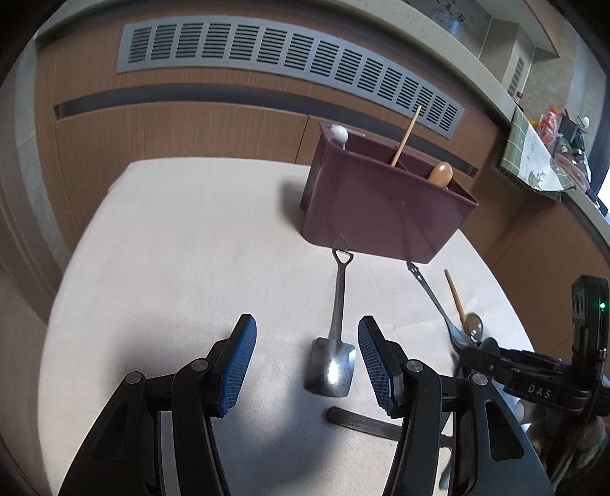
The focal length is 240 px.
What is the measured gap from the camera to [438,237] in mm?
241

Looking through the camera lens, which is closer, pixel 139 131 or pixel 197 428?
pixel 197 428

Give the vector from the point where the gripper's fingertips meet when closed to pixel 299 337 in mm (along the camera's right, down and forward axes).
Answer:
(-4, 24, 36)

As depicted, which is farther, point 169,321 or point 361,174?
point 361,174

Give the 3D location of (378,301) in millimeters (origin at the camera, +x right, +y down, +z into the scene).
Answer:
(69, 41, 212)

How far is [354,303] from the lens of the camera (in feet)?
0.664

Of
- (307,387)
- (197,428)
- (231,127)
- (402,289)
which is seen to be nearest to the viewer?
(197,428)

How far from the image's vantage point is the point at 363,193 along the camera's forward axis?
0.196m

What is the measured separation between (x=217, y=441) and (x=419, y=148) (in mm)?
510

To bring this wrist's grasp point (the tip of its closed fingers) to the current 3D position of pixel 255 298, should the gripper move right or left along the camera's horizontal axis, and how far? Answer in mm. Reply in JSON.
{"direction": "left", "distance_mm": 39}

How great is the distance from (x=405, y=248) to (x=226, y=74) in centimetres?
32.2

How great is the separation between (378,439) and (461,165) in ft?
1.823

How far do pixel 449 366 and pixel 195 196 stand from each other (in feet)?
1.066

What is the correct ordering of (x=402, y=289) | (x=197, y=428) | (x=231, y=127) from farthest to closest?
1. (x=231, y=127)
2. (x=402, y=289)
3. (x=197, y=428)

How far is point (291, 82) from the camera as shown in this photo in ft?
0.848

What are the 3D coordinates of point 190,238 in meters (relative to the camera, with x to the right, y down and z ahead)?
(-0.108, -0.018, 0.202)

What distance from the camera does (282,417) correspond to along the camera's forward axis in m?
0.123

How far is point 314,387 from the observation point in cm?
14.2

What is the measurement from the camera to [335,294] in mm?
205

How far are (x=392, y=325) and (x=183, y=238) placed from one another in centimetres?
20.9

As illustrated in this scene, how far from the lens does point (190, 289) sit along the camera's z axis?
167 millimetres

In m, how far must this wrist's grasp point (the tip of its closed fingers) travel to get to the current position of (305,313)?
0.053

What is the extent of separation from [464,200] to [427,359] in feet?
0.536

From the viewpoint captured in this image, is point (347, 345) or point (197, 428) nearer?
point (197, 428)

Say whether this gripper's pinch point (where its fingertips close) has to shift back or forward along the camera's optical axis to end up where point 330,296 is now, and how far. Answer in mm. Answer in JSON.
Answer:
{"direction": "forward", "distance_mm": 70}

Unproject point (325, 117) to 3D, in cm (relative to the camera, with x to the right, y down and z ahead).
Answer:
(3.0, -21.8, 31.8)

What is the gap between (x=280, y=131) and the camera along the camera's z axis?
1.034 feet
